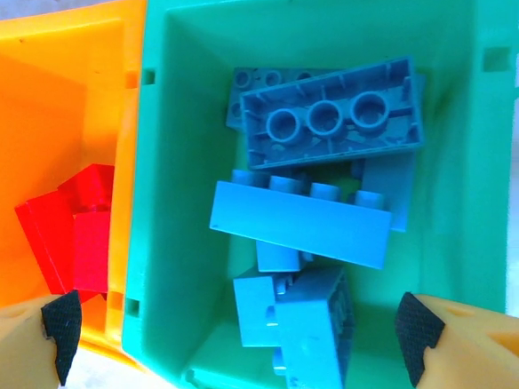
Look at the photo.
- My fingers vs the green bin near [172, 96]: how far apart, left to right?
A. right 2.5 cm
B. left 2.5 cm
- B
- What depth would a depth sensor at the camera report for the green bin near [172, 96]?
A. 13.9 cm
B. 54.7 cm
C. 7.0 cm
D. 27.6 cm
- A
- Distance from the jaw tips to the blue bricks near [301, 221] along the approach axis?
A. 1.9 cm
B. 0.5 cm
C. 3.5 cm
D. 1.0 cm
- C
- Where do I need to move, side to side and up and down, to be pointing at the blue bricks near [301, 221]?
A. left 2.3 cm, then up 0.6 cm
B. right 2.3 cm, then up 0.6 cm
- B
